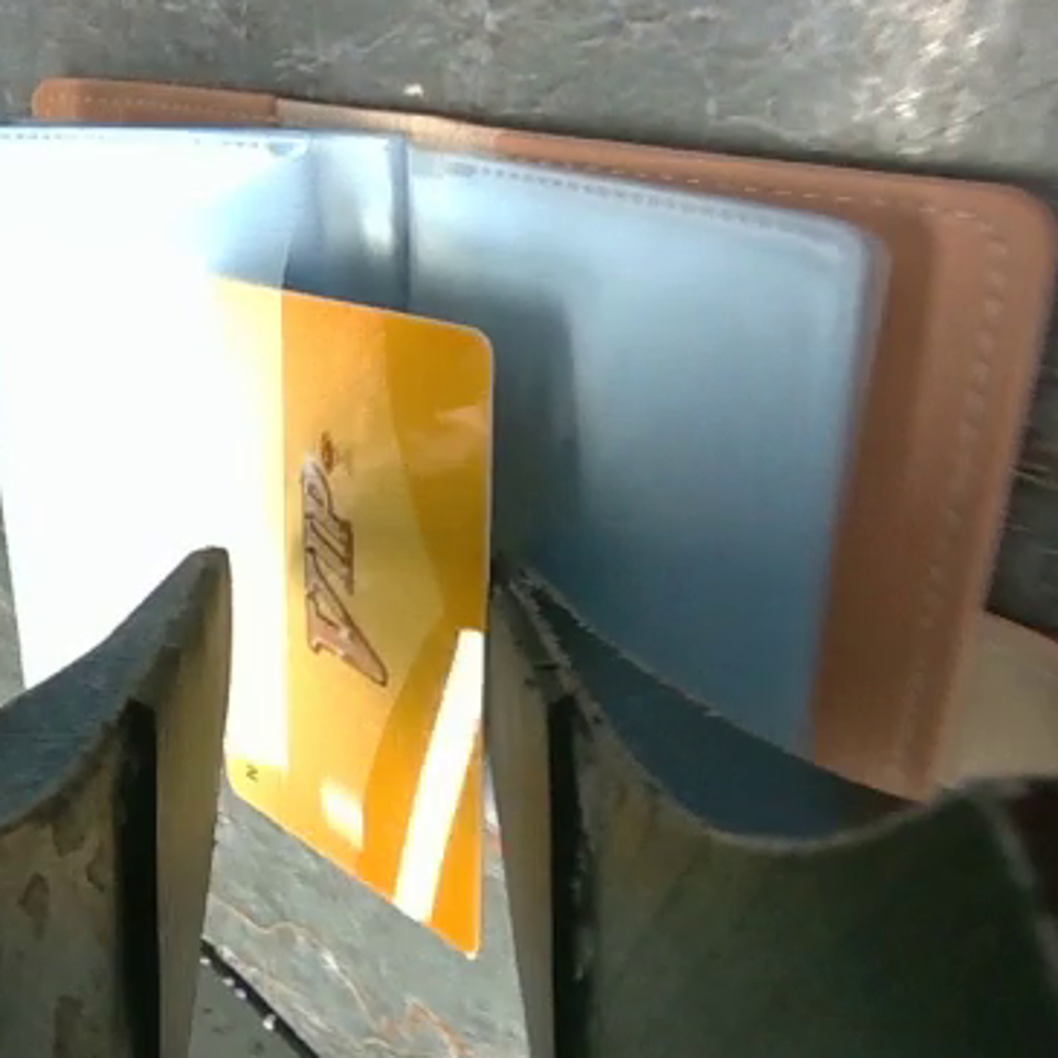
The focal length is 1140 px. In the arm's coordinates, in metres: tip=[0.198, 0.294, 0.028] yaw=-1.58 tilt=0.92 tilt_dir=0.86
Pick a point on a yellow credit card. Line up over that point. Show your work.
Yellow credit card: pixel (357, 729)
Going straight down, the gripper lands at: (362, 574)
Offset right in the picture ≈ -0.002 m
Offset up in the picture ≈ -0.024 m
Picture right, in the arm's axes = (cos(yaw), sin(yaw)) = (cos(-1.58), sin(-1.58)) = (-0.009, -1.000)
Picture up, in the arm's axes = (-sin(yaw), cos(yaw)) = (1.000, -0.009)
Move = offset right × picture right + offset up × picture up = -0.002 × (-0.009, -1.000) + (-0.024) × (1.000, -0.009) = (-0.024, 0.002) m
Goal = tip + move = (0.198, 0.294) + (-0.024, 0.002) = (0.174, 0.296) m
Length of the move = √((-0.024)² + 0.002²) = 0.024 m
Lined up before moving (within 0.02 m)? 0.024 ≥ 0.02, so no
